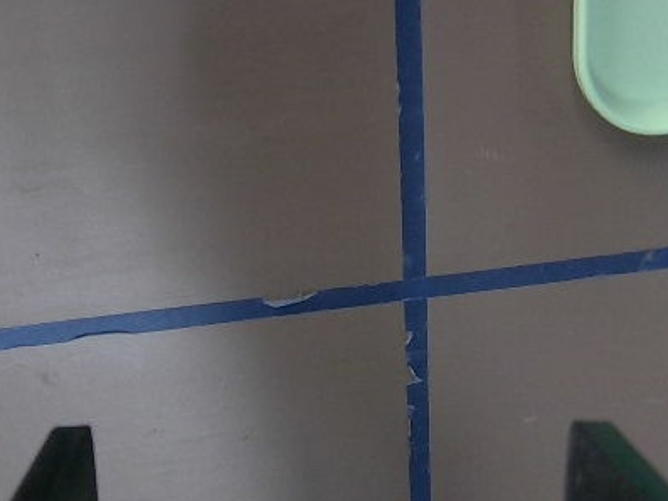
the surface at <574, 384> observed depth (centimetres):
36.3
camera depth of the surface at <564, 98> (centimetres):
31.3
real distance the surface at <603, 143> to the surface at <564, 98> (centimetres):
2.6
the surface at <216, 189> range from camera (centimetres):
30.4
